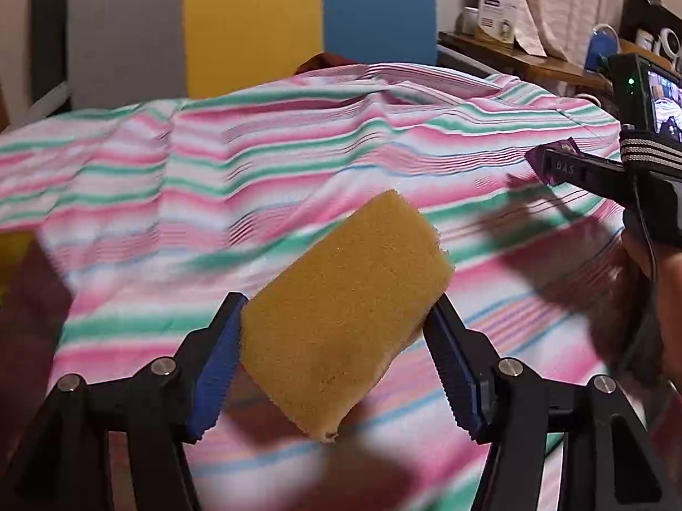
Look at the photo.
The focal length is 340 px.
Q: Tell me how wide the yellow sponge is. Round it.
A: 2in
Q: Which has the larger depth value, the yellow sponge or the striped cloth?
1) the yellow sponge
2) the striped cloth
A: 2) the striped cloth
